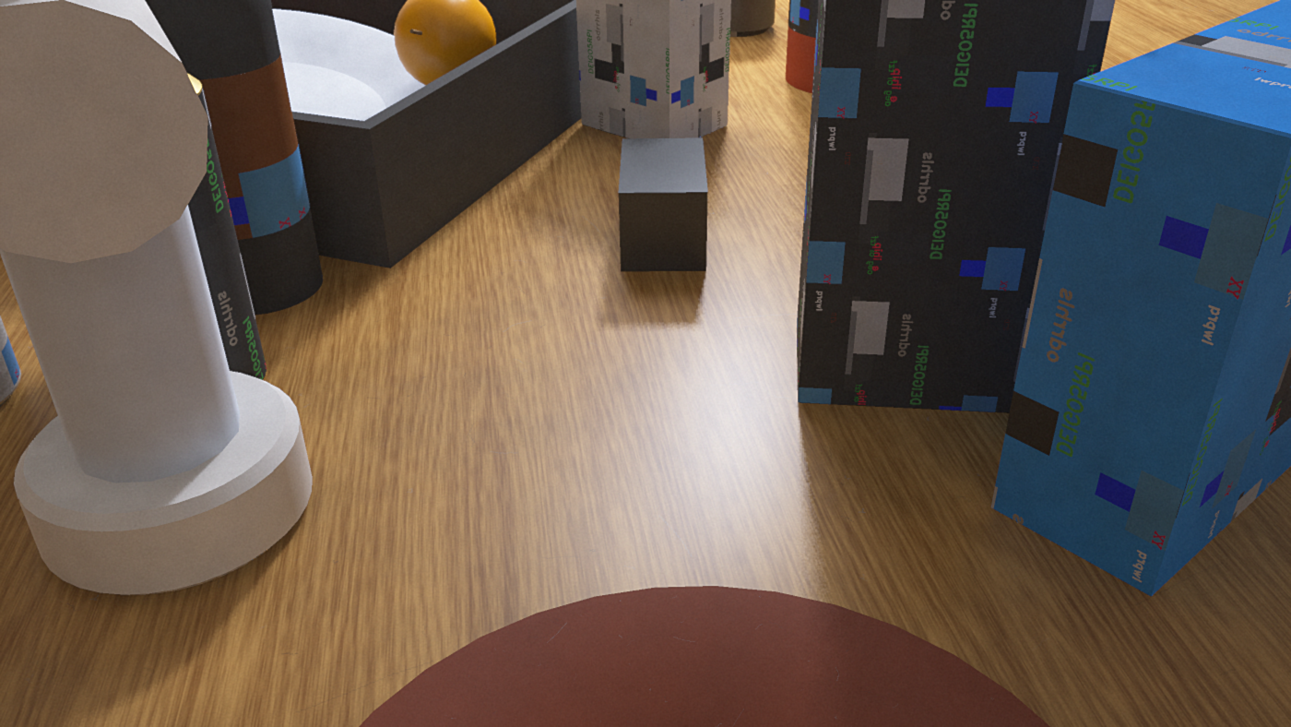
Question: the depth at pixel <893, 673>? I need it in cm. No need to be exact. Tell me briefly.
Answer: The depth at pixel <893, 673> is 32 centimetres.

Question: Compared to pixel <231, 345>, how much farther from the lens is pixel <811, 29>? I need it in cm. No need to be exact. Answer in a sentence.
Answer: The additional distance from the camera to pixel <811, 29>, beyond pixel <231, 345>, is 33 centimetres.

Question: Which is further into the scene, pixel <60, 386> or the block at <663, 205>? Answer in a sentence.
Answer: Between pixel <60, 386> and the block at <663, 205>, the one lying at greater depth is the block at <663, 205>.

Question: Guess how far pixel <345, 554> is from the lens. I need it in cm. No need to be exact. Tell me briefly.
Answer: From the lens, pixel <345, 554> is about 39 centimetres away.

